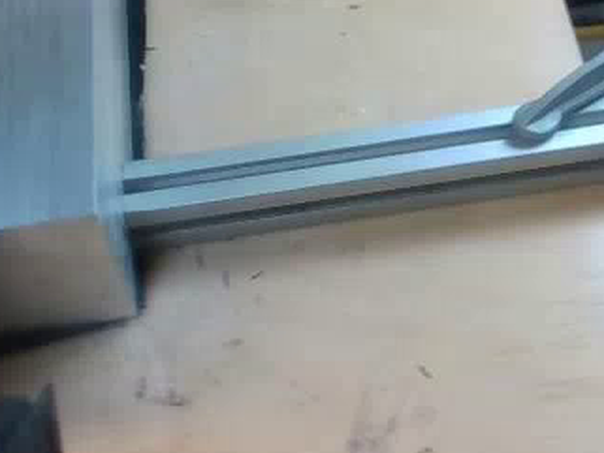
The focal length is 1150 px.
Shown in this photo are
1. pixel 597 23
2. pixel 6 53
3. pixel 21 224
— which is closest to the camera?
pixel 21 224

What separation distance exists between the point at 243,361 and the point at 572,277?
147 millimetres

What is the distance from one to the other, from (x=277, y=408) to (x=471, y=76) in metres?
0.201

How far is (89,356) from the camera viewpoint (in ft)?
1.636

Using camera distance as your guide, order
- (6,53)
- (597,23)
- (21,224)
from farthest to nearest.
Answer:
1. (597,23)
2. (6,53)
3. (21,224)

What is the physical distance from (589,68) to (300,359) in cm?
18.3

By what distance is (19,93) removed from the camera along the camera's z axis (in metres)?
0.487

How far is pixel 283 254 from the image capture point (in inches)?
20.43

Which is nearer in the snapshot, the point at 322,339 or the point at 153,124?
the point at 322,339

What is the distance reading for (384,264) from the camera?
0.511m

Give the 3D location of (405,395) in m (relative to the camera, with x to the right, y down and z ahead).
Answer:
(0.043, 0.070, 0.474)

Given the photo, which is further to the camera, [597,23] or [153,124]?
[597,23]

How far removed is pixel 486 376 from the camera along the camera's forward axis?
0.476 metres

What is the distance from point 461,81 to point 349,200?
0.096 m

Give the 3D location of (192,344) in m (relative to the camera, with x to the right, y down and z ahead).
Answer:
(-0.047, 0.051, 0.497)

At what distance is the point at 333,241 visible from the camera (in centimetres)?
52.0

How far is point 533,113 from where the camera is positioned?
50.5 centimetres

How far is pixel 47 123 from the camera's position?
0.475 meters

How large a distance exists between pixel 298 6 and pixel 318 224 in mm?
144

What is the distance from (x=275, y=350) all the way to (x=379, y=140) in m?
0.106

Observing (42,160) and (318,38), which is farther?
(318,38)

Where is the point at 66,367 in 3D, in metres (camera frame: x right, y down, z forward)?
(-0.101, 0.060, 0.497)

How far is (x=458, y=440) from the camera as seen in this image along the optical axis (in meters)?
0.461
